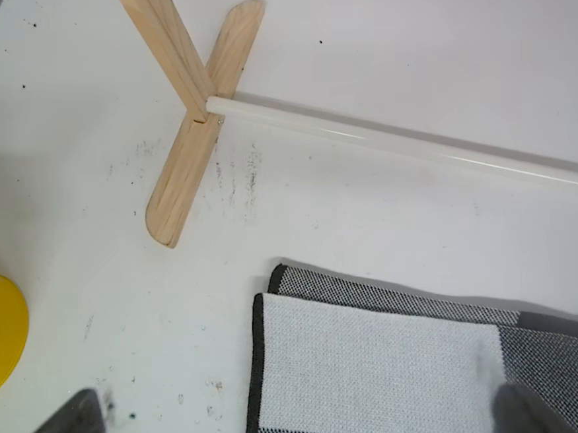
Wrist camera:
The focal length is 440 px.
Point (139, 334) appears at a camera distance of 34 centimeters.
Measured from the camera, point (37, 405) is 34 centimeters away.
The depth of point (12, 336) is 34 centimeters.
